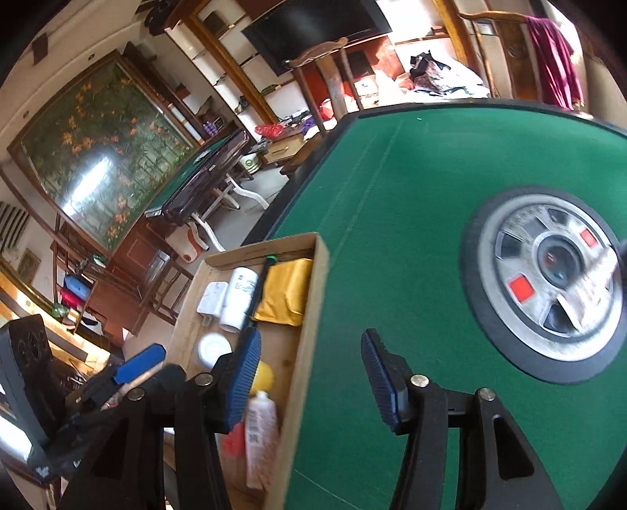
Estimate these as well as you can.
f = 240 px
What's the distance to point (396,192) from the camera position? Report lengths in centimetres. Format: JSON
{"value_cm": 29.7}
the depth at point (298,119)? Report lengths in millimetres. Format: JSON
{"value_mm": 2147}
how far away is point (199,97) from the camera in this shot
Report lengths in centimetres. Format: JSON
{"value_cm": 236.4}
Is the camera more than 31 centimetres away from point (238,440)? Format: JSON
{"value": false}
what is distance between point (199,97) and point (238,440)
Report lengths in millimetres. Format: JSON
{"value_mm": 3606}
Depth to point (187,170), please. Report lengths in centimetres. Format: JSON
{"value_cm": 160.8}
